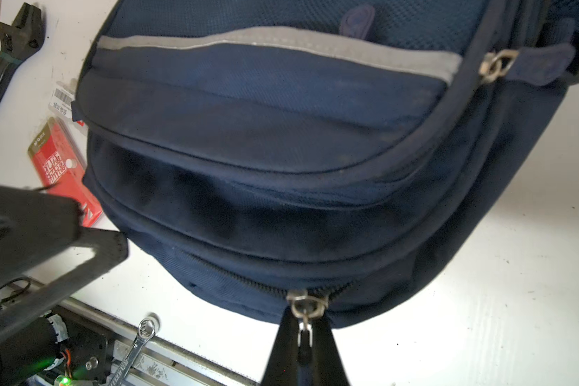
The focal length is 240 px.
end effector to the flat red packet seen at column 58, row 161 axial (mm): 254
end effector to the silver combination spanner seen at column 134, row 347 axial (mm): 115
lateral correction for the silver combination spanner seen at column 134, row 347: left
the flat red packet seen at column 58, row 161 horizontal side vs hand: left
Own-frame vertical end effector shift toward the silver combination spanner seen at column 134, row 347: down
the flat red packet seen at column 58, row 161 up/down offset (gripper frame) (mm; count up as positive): -37
